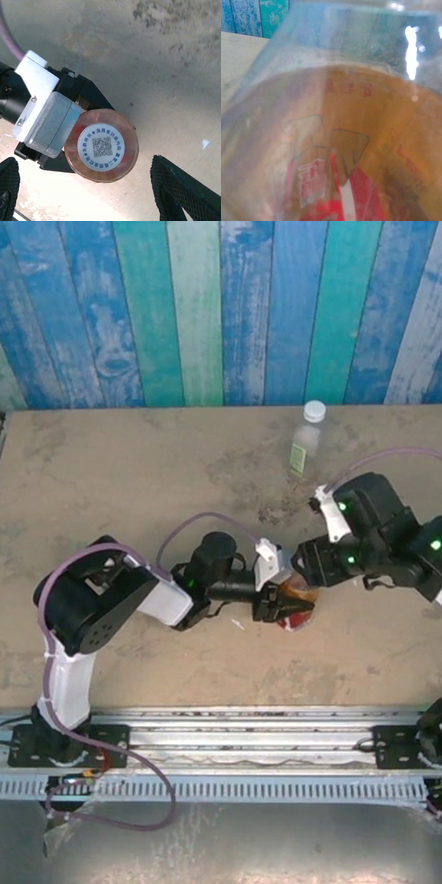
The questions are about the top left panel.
**How far back from the lens is the small white scrap at (205,143)?**
about 27.6 cm

**Identify whether the small white scrap at (205,143) is left or right of the gripper in the image.**
right

